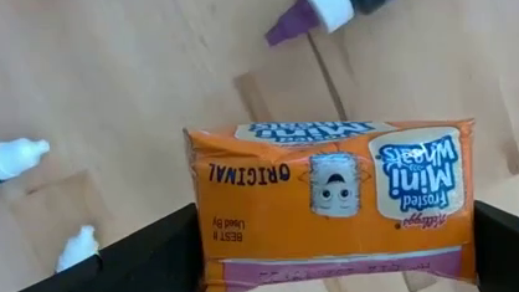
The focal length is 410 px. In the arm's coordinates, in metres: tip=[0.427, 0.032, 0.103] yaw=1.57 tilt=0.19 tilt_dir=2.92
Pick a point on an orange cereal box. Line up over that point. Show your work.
Orange cereal box: at (337, 199)
Where the gripper would land: (345, 224)
Error right in the image ≈ -0.005 m
Error up in the image ≈ 0.013 m
Image right, in the arm's axes = (cos(yaw), sin(yaw)) = (cos(1.57), sin(1.57)) = (0.001, 1.000)
Image up, in the arm's axes = (-sin(yaw), cos(yaw)) = (-1.000, 0.001)
Move = error right × image right + error up × image up = -0.005 × (0.001, 1.000) + 0.013 × (-1.000, 0.001) = (-0.013, -0.005) m
Goal = tip + move = (0.427, 0.032) + (-0.013, -0.005) = (0.414, 0.027) m
Distance to move = √((-0.013)² + (-0.005)²) = 0.014 m
Lined up to begin with (within 0.02 m)? 0.014 < 0.02, so yes
